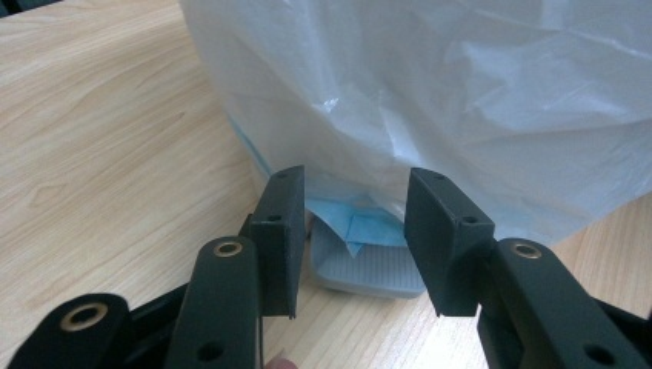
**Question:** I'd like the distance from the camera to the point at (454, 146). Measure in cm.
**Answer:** about 9.7 centimeters

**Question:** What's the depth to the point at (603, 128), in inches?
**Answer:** about 3.1 inches

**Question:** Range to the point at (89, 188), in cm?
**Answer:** about 21.0 centimeters

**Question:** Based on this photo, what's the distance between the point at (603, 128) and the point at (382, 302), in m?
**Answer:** about 0.147 meters

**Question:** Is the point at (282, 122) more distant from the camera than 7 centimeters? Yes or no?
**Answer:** yes

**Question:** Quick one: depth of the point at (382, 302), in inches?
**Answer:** about 7.7 inches

